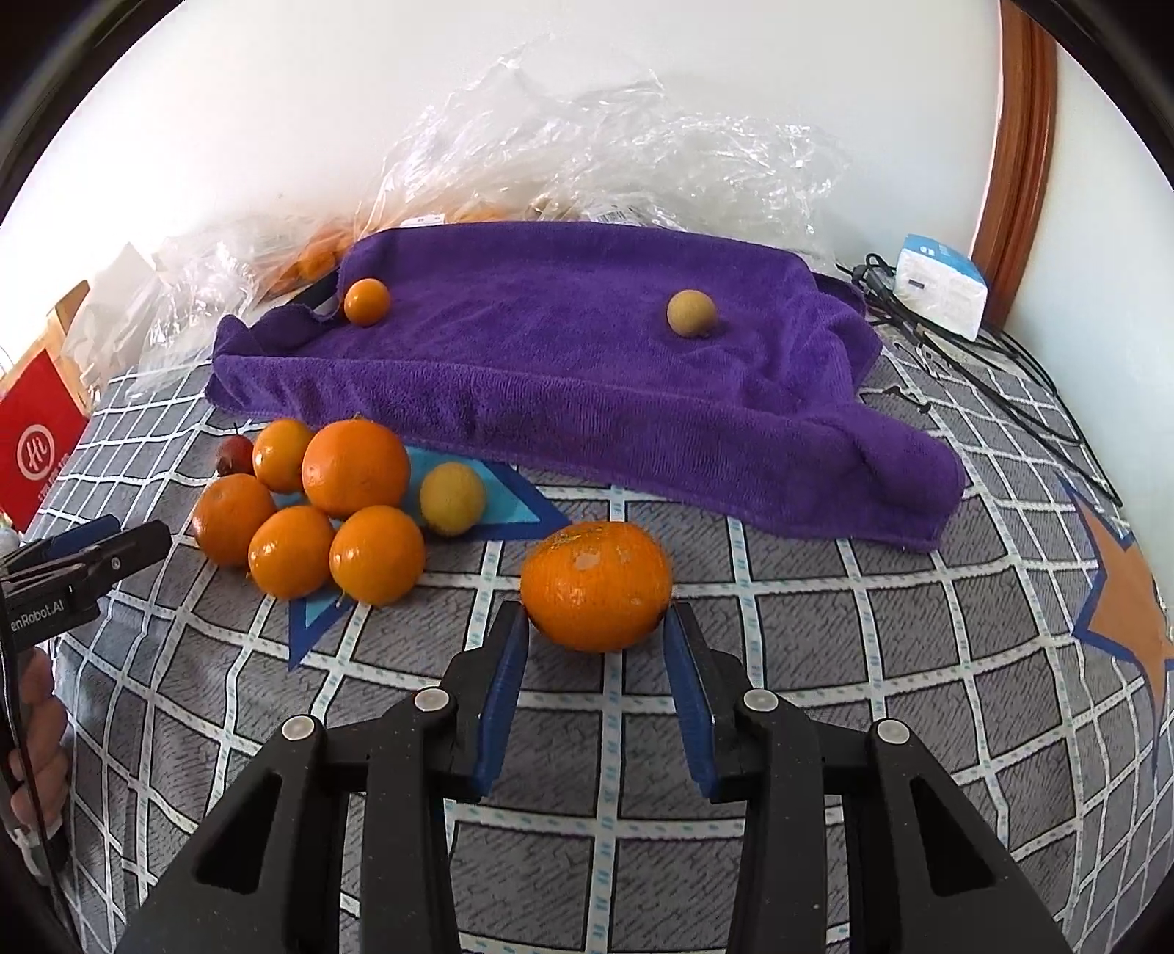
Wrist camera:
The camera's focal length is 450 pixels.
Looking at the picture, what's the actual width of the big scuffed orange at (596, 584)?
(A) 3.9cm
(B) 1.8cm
A
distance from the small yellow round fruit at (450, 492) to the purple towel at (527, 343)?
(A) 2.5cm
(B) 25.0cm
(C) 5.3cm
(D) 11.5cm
D
